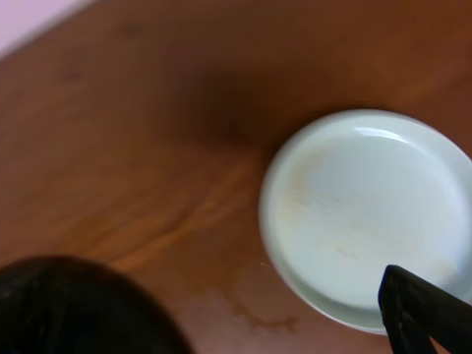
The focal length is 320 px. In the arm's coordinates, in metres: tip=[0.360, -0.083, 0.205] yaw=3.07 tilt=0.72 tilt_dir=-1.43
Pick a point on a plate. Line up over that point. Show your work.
Plate: pixel (377, 197)
Spot straight below the gripper: (260, 274)
Gap right in the picture ≈ 0.110 m
Gap up in the picture ≈ 0.070 m
Picture right, in the arm's axes = (cos(yaw), sin(yaw)) = (cos(3.07), sin(3.07)) = (-0.997, 0.072)
Picture up, in the arm's axes = (-sin(yaw), cos(yaw)) = (-0.072, -0.997)
Move = gap right × picture right + gap up × picture up = 0.110 × (-0.997, 0.072) + 0.070 × (-0.072, -0.997) = (-0.115, -0.062) m
Target = tip + move = (0.360, -0.083) + (-0.115, -0.062) = (0.245, -0.145) m
Distance to move = √((-0.115)² + (-0.062)²) = 0.131 m
Lined up already (within 0.02 m)? 0.131 ≥ 0.02, so no
